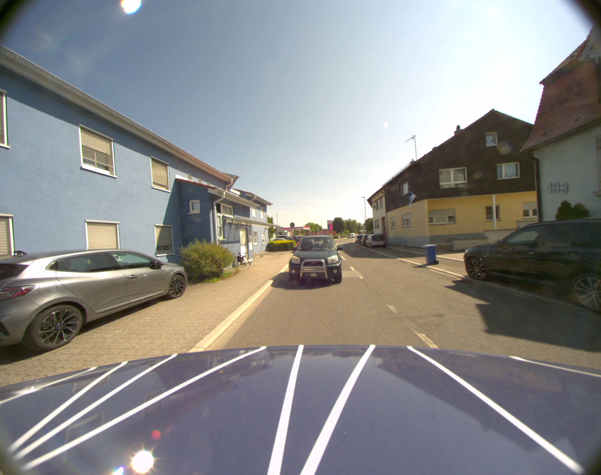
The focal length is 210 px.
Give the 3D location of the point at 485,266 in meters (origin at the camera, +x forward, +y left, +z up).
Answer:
(6.07, -5.30, -0.77)

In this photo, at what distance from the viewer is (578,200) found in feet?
24.2

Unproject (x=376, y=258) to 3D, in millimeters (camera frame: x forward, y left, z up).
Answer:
(14963, -5323, -1304)

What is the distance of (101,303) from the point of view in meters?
3.72

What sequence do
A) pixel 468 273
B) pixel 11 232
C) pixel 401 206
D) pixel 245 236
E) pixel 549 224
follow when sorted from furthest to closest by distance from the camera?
pixel 401 206 > pixel 245 236 > pixel 549 224 > pixel 468 273 > pixel 11 232

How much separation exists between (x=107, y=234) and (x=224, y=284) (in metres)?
3.95

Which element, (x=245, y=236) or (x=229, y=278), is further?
(x=245, y=236)

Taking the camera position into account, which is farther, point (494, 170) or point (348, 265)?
point (494, 170)

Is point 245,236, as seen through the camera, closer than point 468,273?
No

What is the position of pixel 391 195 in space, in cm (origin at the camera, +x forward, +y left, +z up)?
(2597, -1103, 545)

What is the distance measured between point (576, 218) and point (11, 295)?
45.2ft

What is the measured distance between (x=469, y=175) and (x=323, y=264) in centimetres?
1760

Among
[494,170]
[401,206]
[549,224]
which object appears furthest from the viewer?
[401,206]

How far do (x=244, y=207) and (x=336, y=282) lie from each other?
8.90m

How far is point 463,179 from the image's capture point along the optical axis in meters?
17.7

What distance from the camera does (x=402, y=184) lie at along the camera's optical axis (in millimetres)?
22244

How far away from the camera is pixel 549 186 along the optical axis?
27.3ft

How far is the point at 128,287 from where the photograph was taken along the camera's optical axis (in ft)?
14.2

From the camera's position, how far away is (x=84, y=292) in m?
3.44

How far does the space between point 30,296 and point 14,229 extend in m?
3.44

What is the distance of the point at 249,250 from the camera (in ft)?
46.1

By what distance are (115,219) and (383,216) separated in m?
28.3

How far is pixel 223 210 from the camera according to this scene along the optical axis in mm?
11350
